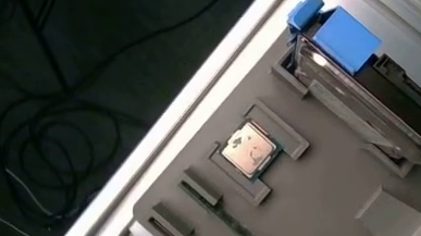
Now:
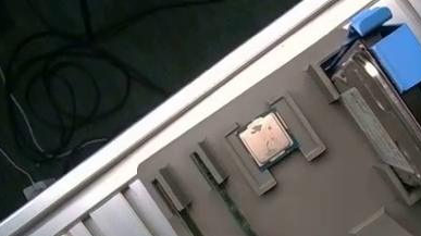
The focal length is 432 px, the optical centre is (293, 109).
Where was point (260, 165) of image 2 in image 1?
[250, 177]
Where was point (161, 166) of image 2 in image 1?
[154, 203]
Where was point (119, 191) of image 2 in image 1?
out of view
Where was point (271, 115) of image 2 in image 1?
[248, 125]
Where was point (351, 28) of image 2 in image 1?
[290, 24]
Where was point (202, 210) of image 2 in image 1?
[206, 234]
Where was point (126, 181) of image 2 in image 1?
[125, 225]
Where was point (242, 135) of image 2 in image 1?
[224, 152]
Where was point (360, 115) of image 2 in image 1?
[330, 103]
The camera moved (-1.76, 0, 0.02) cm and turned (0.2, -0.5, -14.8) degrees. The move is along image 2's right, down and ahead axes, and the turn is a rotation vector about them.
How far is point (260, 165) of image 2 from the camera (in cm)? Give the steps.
Same point in image 1: (250, 177)
Lens distortion: small
Corrected for the turn = (250, 177) rotated by (-0.2, 0.5, 14.8) degrees = (238, 166)
Shift in x = 238 - 260 = -22 px
Pixels from centre = 238 - 293 = -55 px
Depth = (focal length · move right - pixels from centre · move ahead) / shift = (432 · (-1.76) - (-55) · 0.02) / (-22) = (-760.32 - (-1.1)) / (-22) = -759.22 / (-22) = 34.5 cm
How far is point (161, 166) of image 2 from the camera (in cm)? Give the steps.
Same point in image 1: (154, 203)
Lens distortion: small
Corrected for the turn = (154, 203) rotated by (-0.2, 0.5, 14.8) degrees = (139, 166)
Shift in x = 139 - 161 = -22 px
Pixels from centre = 139 - 293 = -154 px
Depth = (focal length · move right - pixels from centre · move ahead) / shift = (432 · (-1.76) - (-154) · 0.02) / (-22) = (-760.32 - (-3.08)) / (-22) = -757.24 / (-22) = 34.4 cm
